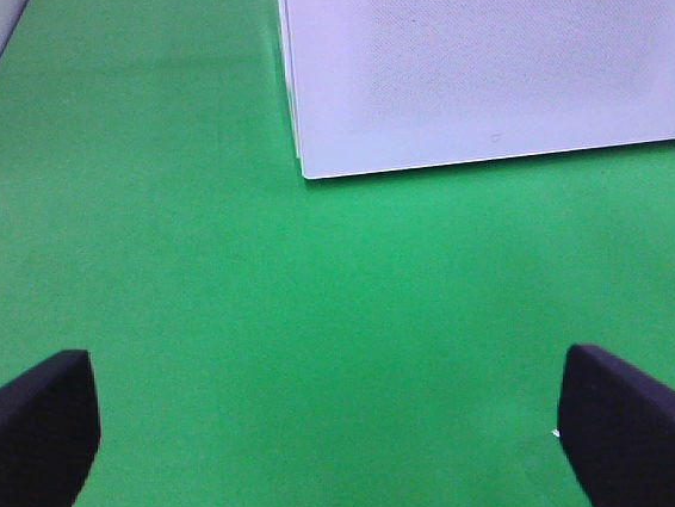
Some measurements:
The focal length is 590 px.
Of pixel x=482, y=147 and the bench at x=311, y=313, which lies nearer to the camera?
the bench at x=311, y=313
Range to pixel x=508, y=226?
about 51.8cm
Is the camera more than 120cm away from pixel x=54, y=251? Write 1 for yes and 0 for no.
0
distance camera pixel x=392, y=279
about 48.0cm
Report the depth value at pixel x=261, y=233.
about 52.1cm
